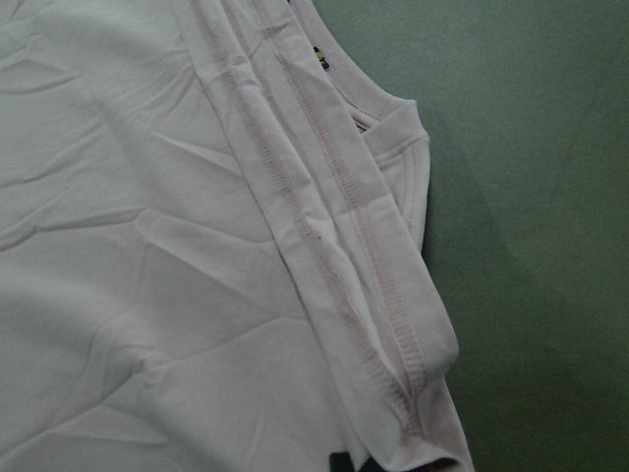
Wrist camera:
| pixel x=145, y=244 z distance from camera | 24.4 cm. |
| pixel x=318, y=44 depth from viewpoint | 25.4 cm. |
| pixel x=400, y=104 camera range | 23.2 cm. |
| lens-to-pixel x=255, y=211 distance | 23.3 cm. |
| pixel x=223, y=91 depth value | 25.6 cm. |
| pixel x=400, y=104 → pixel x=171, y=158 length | 12.9 cm. |
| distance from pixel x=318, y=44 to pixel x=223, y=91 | 6.0 cm. |
